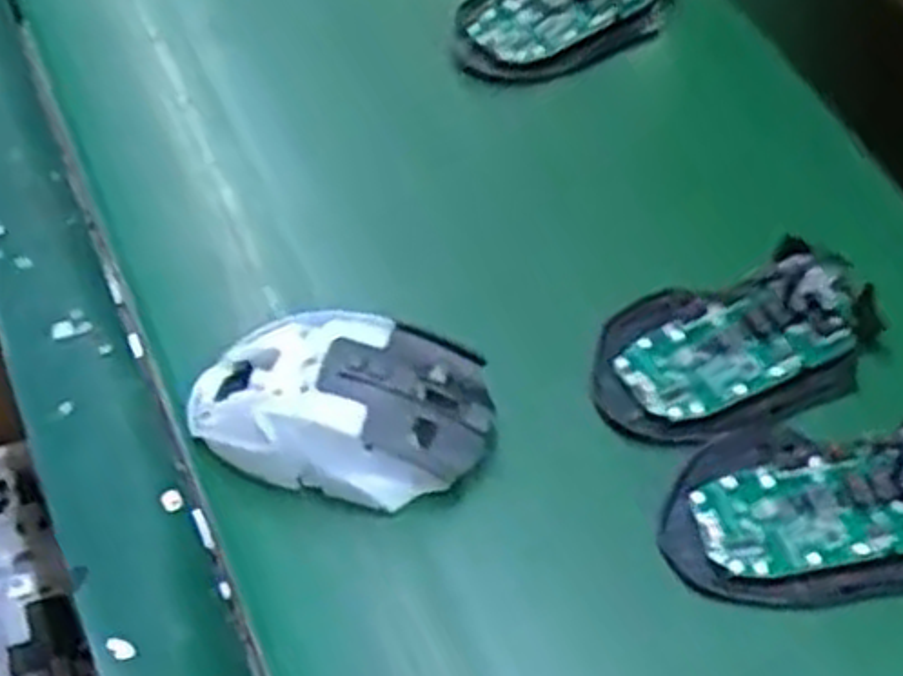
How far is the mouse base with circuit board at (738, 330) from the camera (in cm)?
49.7
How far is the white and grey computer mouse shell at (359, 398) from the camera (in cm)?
48.2
